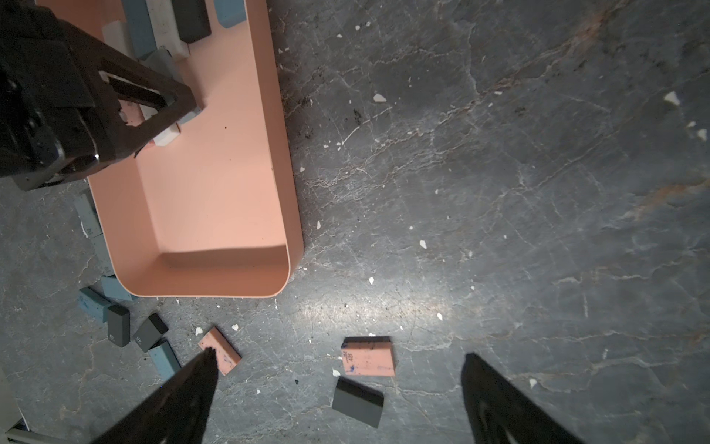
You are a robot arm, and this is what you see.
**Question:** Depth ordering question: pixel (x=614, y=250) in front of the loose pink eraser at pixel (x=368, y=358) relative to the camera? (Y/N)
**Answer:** Y.

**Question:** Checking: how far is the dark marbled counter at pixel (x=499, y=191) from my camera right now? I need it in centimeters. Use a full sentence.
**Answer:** The dark marbled counter at pixel (x=499, y=191) appears at a camera distance of 17.3cm.

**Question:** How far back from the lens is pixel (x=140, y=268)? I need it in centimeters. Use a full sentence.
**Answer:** In this image, the depth of pixel (x=140, y=268) is roughly 24.8cm.

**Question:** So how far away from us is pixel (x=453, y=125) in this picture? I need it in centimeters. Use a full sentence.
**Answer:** Pixel (x=453, y=125) sits 17.3cm from the camera.

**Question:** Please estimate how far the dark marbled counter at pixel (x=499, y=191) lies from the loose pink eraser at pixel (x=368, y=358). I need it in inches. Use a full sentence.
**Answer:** Measured point to point, the dark marbled counter at pixel (x=499, y=191) and the loose pink eraser at pixel (x=368, y=358) are 6.3in apart.

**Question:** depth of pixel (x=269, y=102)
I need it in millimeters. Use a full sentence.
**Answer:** Pixel (x=269, y=102) is at a depth of 175mm.

